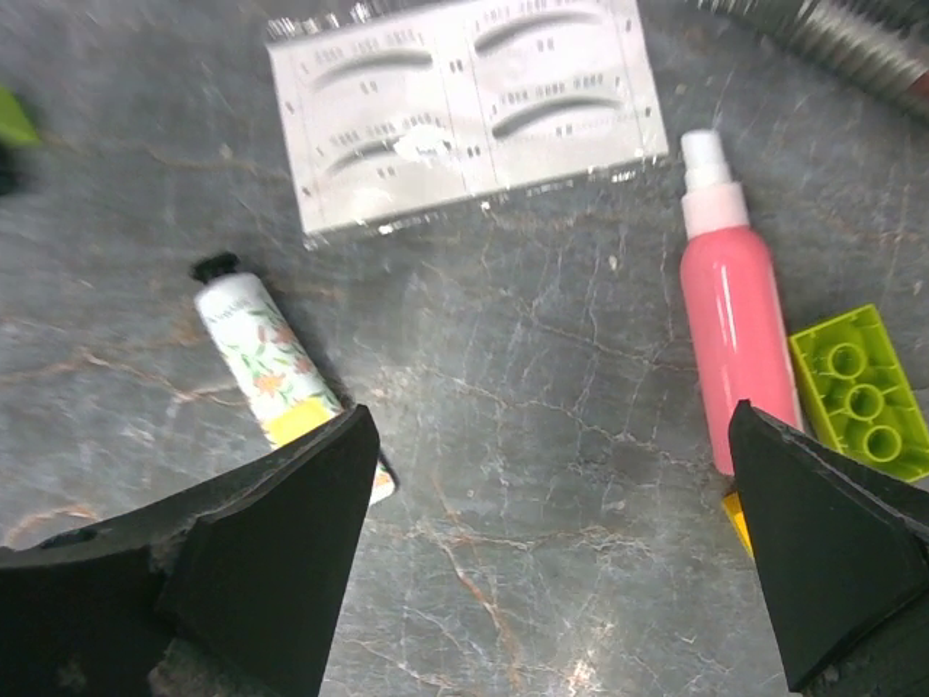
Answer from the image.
Query: Which half, top or bottom, does the pink tube occupy after the frame is given a three-quarter turn clockwise?
Result: top
Query: Is the gripper's horizontal pixel coordinate larger or smaller than the pink tube's, when x is measured from the left edge of the camera image?
Result: smaller
Query: Which side of the frame, left or right, is free of the green brick @ (858, 398)?
Result: left
